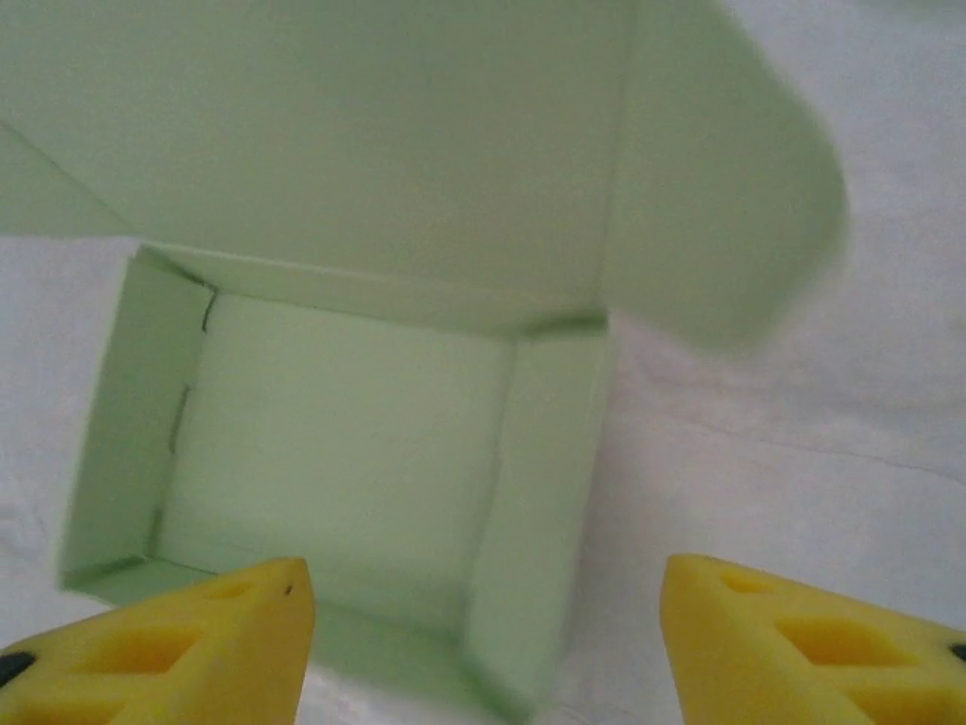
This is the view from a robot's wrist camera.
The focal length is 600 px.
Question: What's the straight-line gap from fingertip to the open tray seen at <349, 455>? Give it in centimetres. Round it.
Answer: 12

